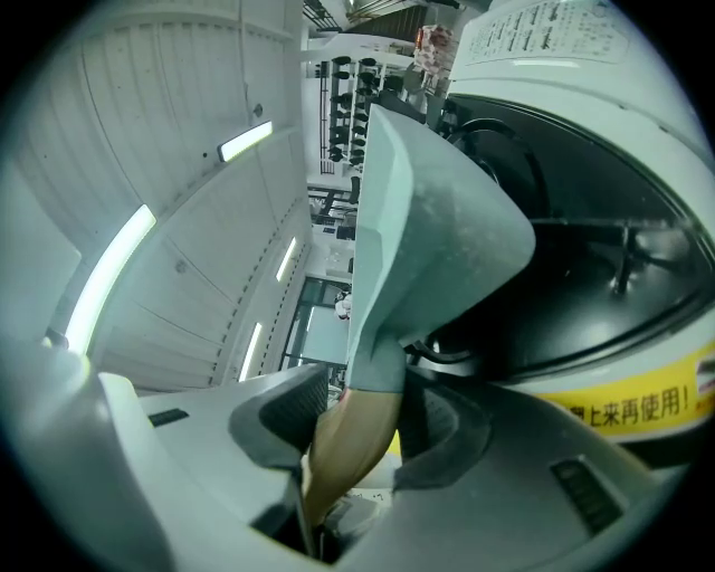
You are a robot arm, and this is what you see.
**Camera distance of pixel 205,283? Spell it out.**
one hundred sixty-nine centimetres

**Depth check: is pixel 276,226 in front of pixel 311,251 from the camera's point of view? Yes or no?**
yes

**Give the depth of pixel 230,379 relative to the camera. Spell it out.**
two hundred twenty-three centimetres

